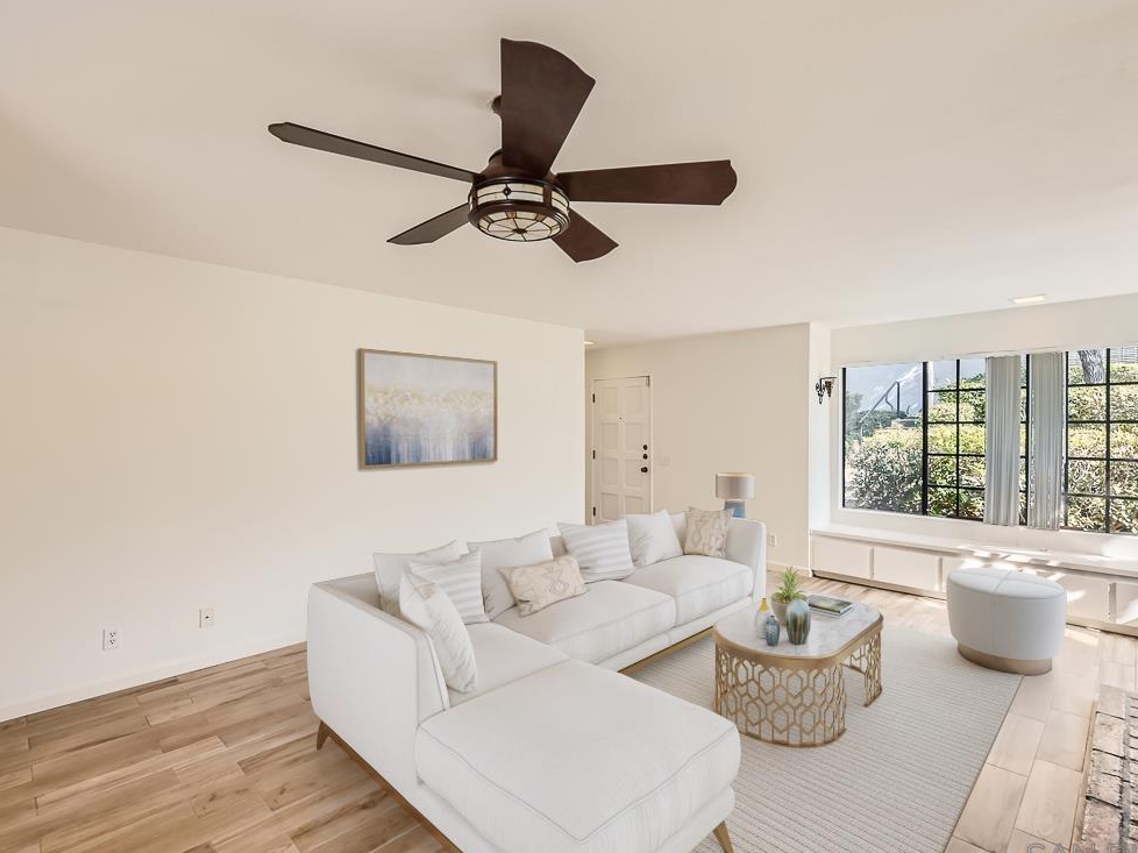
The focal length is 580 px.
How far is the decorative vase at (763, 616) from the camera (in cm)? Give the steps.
Opposite edges: (767, 599), (757, 637)
True size ≈ 20.8 cm
Apparent size = √((767 - 757)² + (637 - 599)²) = 39 px
Distance from the camera = focal length × true size / apparent size = 580 × 20.8 / 39 = 309.3 cm
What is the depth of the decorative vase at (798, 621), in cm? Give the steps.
Opposite edges: (798, 597), (798, 645)
True size ≈ 23.7 cm
Apparent size = 645 - 597 = 48 px
Distance from the camera = focal length × true size / apparent size = 580 × 23.7 / 48 = 286.4 cm
